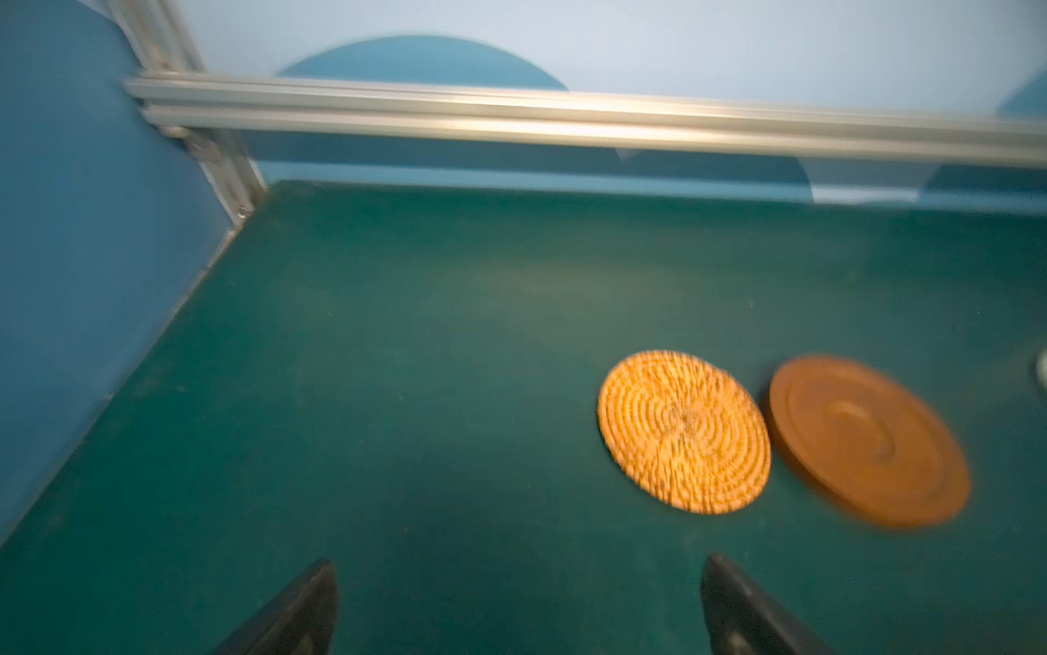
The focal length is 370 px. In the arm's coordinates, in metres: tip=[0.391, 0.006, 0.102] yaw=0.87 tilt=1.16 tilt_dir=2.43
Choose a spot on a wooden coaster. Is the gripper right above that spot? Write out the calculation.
Wooden coaster: at (681, 421)
Going straight down, the gripper lands at: (507, 618)
Offset right in the image ~ 0.107 m
Offset up in the image ~ 0.094 m
Image right, in the arm's axes = (cos(yaw), sin(yaw)) = (cos(0.87), sin(0.87)) = (0.645, 0.764)
Image up, in the arm's axes = (-sin(yaw), cos(yaw)) = (-0.764, 0.645)
Move = offset right * image right + offset up * image up = 0.107 * (0.645, 0.764) + 0.094 * (-0.764, 0.645) = (-0.003, 0.142) m
New position = tip + move = (0.391, 0.006) + (-0.003, 0.142) = (0.388, 0.148) m
Length of the move = sqrt((-0.003)**2 + 0.142**2) = 0.142 m
Lined up (within 0.02 m)? 0.142 >= 0.02, so no
